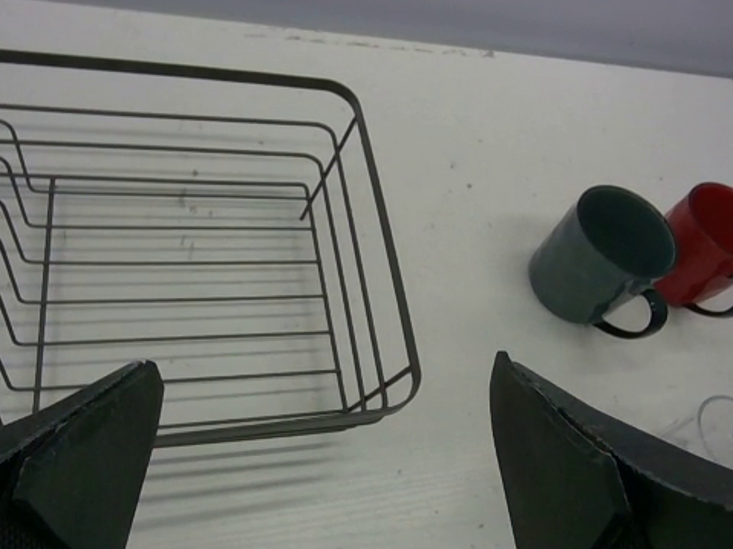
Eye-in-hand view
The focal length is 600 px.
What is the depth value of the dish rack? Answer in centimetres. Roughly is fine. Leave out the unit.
45
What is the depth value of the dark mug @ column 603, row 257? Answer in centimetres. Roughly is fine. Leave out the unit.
45
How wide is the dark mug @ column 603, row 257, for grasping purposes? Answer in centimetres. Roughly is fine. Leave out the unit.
9
